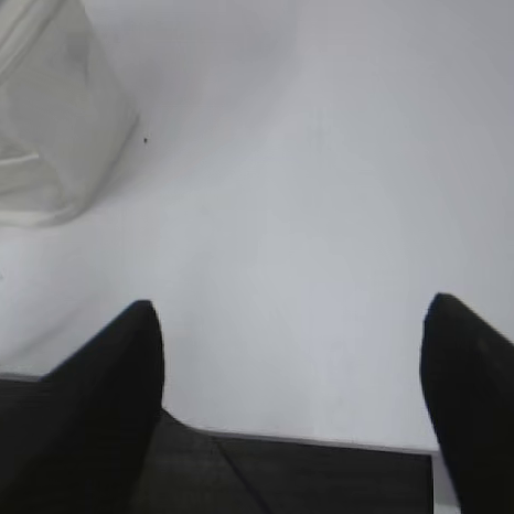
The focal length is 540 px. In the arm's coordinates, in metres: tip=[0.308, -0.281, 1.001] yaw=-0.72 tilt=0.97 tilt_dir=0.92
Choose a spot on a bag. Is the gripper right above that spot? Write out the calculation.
Bag: at (22, 117)
Going straight down, the gripper lands at: (324, 473)
Gap right in the image ≈ -0.170 m
Gap up in the image ≈ 0.188 m
Image right, in the arm's axes = (cos(yaw), sin(yaw)) = (cos(-0.72), sin(-0.72)) = (0.752, -0.659)
Image up, in the arm's axes = (-sin(yaw), cos(yaw)) = (0.659, 0.752)
Move = gap right * image right + gap up * image up = -0.170 * (0.752, -0.659) + 0.188 * (0.659, 0.752) = (-0.004, 0.253) m
Goal = tip + move = (0.308, -0.281) + (-0.004, 0.253) = (0.304, -0.028) m
Length of the move = sqrt((-0.004)^2 + 0.253^2) = 0.253 m
Lined up (within 0.02 m)? 0.253 >= 0.02, so no
